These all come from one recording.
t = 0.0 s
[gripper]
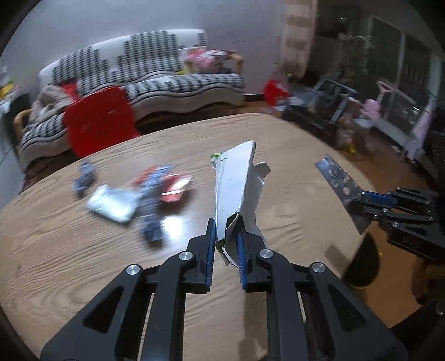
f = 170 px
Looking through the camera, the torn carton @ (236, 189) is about 11.6 centimetres away.
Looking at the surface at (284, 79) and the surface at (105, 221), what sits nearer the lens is the surface at (105, 221).
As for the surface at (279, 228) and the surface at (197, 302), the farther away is the surface at (279, 228).
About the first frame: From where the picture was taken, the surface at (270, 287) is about 6.0 centimetres away.
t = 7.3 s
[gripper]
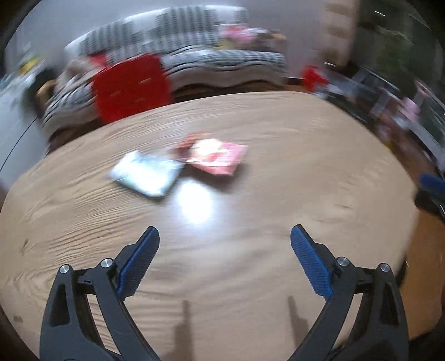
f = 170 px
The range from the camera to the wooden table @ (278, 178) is 21.6 centimetres.
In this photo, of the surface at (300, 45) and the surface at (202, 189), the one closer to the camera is the surface at (202, 189).
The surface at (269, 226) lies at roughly 17.2 centimetres from the camera.
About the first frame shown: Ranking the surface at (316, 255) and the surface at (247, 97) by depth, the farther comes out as the surface at (247, 97).
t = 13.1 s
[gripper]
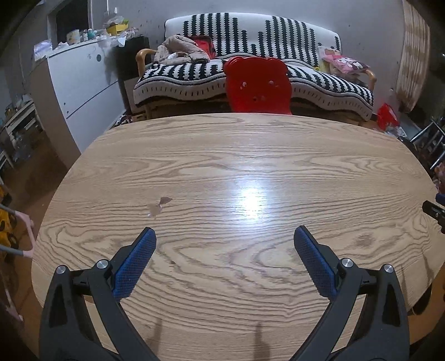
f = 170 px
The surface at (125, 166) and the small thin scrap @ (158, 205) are 13.5 centimetres apart.
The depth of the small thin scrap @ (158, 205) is 24.0 centimetres.
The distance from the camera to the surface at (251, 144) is 33.6 centimetres.
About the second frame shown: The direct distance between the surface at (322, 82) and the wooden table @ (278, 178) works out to 228.3 centimetres.
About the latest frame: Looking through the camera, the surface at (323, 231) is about 20.3 centimetres away.
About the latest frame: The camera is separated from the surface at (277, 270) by 17.4 centimetres.
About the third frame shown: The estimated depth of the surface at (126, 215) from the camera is 22.6 centimetres.
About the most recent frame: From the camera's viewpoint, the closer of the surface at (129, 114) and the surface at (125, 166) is the surface at (125, 166).
